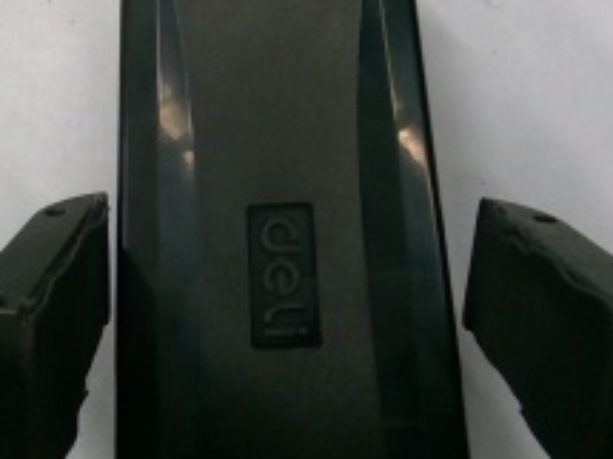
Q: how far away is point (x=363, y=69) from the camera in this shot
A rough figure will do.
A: 99 millimeters.
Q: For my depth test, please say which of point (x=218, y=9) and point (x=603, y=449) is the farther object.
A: Point (x=218, y=9).
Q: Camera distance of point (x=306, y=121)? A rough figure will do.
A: 97 millimeters.
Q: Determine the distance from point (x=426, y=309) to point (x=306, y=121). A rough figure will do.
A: 33 millimeters.
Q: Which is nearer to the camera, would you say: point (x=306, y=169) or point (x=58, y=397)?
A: Point (x=58, y=397).
